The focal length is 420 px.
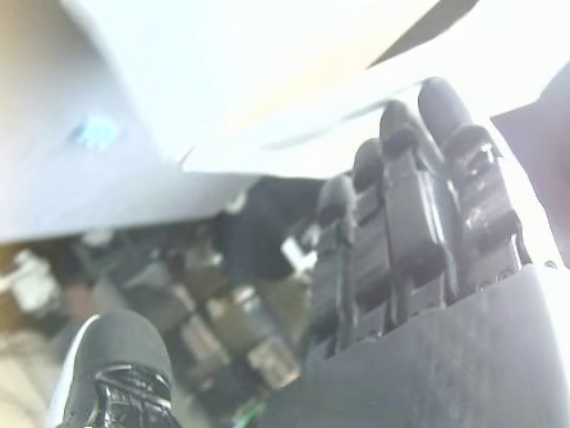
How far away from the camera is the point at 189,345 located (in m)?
2.56

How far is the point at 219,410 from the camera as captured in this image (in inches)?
96.20

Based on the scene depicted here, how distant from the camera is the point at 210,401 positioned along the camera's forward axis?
2.48 m

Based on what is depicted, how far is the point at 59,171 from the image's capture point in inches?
17.22

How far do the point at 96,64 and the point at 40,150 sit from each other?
10.1 cm

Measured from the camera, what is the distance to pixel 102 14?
0.14 metres

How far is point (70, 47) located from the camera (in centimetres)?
31.7

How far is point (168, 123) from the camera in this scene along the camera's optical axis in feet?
0.45

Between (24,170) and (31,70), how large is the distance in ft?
0.40

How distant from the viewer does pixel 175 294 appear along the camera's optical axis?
2.60m

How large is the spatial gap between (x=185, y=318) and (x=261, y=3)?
261.9 centimetres

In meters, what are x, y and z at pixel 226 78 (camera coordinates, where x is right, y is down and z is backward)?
(-0.016, -0.039, -0.131)

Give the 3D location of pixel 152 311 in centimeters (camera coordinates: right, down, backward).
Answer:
(-78.4, 58.7, -261.2)

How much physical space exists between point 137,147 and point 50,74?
15.1cm

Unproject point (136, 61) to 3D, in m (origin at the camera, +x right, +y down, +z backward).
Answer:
(-0.044, -0.045, -0.141)

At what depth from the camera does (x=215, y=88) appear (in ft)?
0.43
